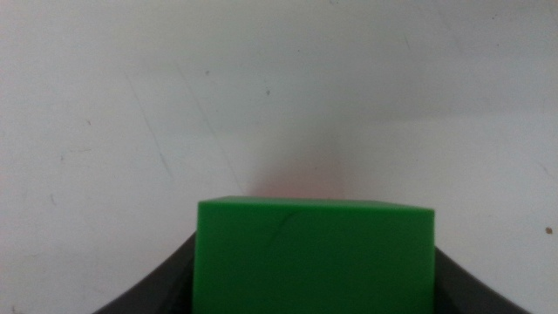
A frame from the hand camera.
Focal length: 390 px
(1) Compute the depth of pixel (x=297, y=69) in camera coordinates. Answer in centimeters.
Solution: 19 cm
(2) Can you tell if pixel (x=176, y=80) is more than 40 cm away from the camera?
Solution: nope
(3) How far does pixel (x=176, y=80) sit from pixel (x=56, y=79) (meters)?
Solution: 0.05 m
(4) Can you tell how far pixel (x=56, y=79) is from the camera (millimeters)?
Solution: 180 mm
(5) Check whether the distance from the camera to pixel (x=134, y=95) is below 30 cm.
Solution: yep
